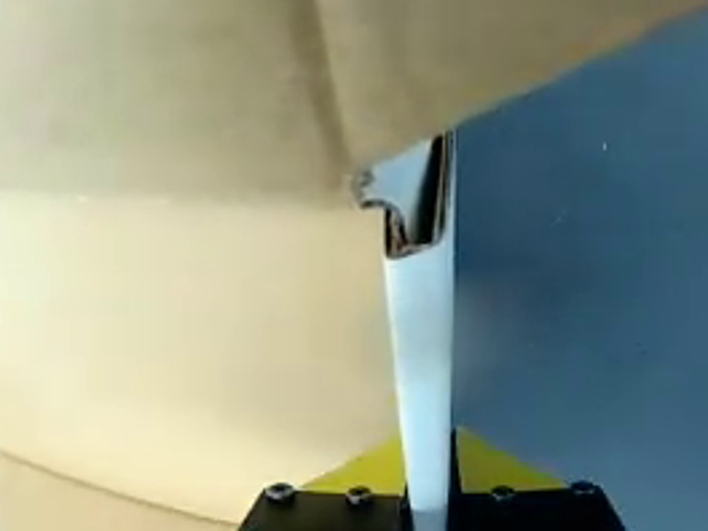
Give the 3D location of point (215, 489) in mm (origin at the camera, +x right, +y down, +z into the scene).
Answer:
(-41, 64, 150)

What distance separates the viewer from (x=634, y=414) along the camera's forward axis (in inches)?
6.68

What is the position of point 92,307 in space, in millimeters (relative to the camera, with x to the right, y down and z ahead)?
(-60, 10, 120)

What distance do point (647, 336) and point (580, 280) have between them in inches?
1.19

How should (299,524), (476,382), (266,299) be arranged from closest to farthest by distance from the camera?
1. (299,524)
2. (266,299)
3. (476,382)

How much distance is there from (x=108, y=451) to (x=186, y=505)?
0.096 feet

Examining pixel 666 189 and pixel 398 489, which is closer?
pixel 398 489

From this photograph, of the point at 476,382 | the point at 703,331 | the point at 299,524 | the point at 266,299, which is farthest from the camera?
the point at 476,382

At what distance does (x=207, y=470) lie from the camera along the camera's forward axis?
145 mm

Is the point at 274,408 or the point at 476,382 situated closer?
the point at 274,408

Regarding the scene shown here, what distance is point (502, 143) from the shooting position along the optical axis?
0.187 m

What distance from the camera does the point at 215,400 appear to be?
0.412 ft

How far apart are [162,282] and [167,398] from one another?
0.117 ft

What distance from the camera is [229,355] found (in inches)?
4.56

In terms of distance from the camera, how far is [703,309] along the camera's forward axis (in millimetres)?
160

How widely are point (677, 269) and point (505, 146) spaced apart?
0.238ft

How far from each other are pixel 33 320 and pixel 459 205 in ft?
0.462

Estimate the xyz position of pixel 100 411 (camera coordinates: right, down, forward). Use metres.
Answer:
(-0.072, 0.041, 0.143)

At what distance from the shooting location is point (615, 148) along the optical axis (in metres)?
0.171

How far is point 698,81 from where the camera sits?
0.158m

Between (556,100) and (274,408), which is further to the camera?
(556,100)

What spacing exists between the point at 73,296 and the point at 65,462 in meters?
0.087

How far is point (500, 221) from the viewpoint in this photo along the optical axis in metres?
0.188
